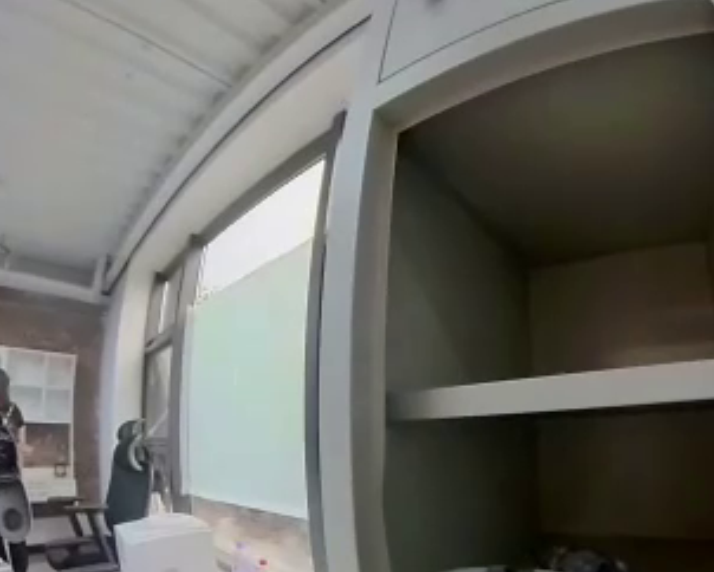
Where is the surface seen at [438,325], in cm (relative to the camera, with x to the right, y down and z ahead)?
(7.6, 3.5, 33.7)

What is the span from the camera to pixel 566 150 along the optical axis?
0.972ft

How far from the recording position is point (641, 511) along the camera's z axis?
31.8cm

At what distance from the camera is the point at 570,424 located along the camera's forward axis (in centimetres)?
44.4

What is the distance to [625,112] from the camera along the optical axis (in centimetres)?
23.9

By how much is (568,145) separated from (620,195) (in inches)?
4.74

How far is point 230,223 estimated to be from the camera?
107.94 inches

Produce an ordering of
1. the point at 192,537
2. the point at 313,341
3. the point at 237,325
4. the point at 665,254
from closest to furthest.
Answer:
the point at 665,254
the point at 192,537
the point at 313,341
the point at 237,325

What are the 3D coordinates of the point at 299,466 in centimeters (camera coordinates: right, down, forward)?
(-29.4, 75.9, 149.1)

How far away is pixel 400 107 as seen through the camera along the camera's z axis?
289 mm

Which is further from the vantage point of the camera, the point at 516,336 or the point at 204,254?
the point at 204,254

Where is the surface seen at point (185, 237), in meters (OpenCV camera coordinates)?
(-1.464, -0.448, 3.275)

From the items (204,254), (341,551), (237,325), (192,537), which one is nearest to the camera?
(341,551)

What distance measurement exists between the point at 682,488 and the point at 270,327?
6.099ft

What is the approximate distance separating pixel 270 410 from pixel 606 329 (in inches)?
63.80

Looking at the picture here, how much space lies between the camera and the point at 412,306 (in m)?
0.310

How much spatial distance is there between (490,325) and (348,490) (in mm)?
300

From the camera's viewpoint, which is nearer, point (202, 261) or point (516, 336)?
point (516, 336)

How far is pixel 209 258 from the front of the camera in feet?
9.642

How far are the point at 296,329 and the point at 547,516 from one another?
1.444 m

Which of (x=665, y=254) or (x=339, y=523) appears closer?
(x=339, y=523)

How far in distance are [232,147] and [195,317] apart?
125.7 cm

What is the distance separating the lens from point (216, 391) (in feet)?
7.474
